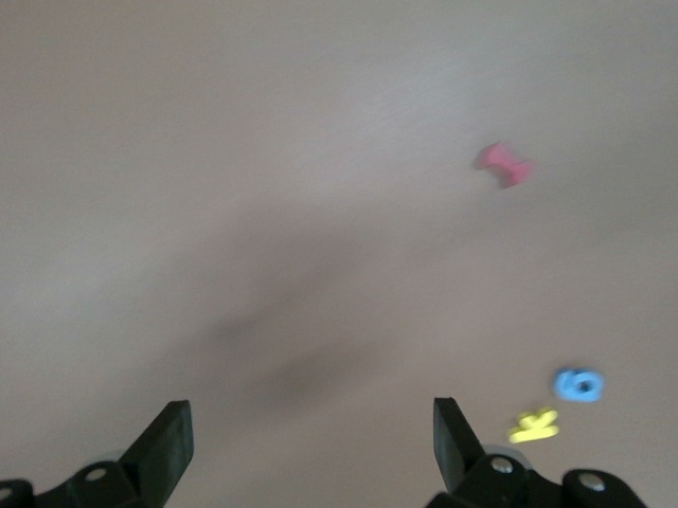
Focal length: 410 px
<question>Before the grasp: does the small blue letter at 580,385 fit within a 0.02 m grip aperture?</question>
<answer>No.</answer>
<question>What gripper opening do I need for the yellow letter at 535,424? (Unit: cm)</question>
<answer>2.3 cm.</answer>
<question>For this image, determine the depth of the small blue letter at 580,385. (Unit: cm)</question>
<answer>32.1 cm.</answer>
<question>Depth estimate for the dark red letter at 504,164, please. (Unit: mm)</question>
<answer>292 mm.</answer>
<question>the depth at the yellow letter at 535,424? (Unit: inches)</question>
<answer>12.7 in.</answer>
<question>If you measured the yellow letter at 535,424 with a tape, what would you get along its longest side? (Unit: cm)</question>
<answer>4.0 cm.</answer>
